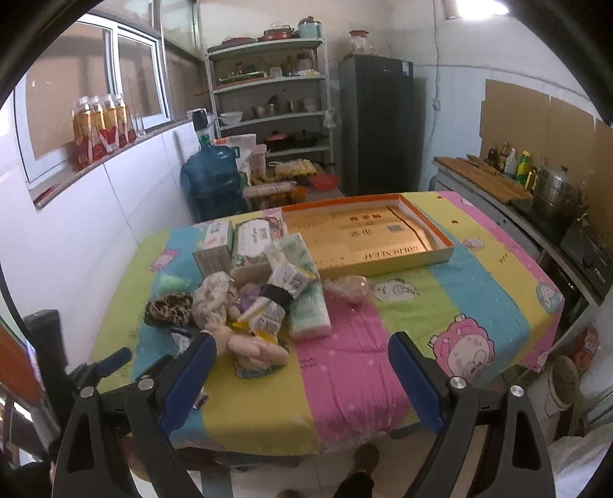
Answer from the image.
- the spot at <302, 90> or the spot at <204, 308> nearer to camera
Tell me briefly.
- The spot at <204, 308>, I think.
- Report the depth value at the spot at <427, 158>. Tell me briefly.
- Somewhere near 1911 mm.
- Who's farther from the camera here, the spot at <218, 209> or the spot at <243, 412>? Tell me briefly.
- Farther: the spot at <218, 209>
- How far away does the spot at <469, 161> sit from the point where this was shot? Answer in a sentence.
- It's about 1115 mm away.
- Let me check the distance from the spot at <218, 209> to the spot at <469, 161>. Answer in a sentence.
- The distance is about 1546 mm.
